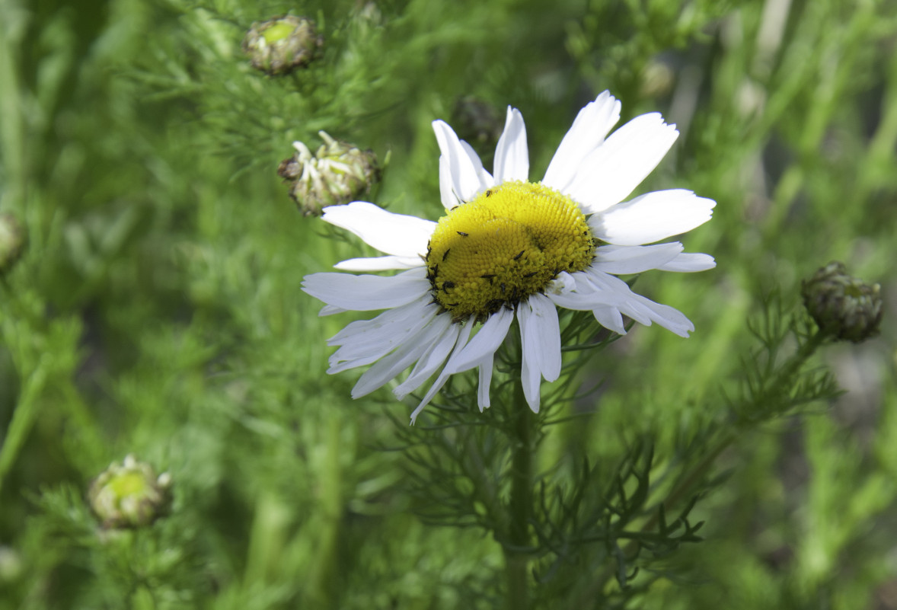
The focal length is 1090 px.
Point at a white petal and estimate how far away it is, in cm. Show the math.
Position in the image: (651, 217)
Edges: (592, 230), (715, 203)
Apparent size = sqrt((715 - 592)^2 + (230 - 203)^2) = 126 px
Physical size: about 1.2 cm
Distance = focal length * physical size / apparent size = 1090 * 1.2 / 126 = 10.4 cm
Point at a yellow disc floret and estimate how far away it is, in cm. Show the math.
Position in the image: (505, 248)
Edges: (432, 282), (580, 212)
Apparent size = sqrt((580 - 432)^2 + (282 - 212)^2) = 164 px
Physical size: about 1.5 cm
Distance = focal length * physical size / apparent size = 1090 * 1.5 / 164 = 10.0 cm
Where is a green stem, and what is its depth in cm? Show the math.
Position in the image: (719, 448)
Edges: (587, 598), (821, 332)
Apparent size = sqrt((821 - 587)^2 + (598 - 332)^2) = 354 px
Physical size: about 3.8 cm
Distance = focal length * physical size / apparent size = 1090 * 3.8 / 354 = 11.7 cm
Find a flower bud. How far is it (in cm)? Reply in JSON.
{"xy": [328, 174], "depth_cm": 11.3}
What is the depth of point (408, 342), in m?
0.101
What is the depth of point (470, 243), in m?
0.102
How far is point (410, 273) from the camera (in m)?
0.106
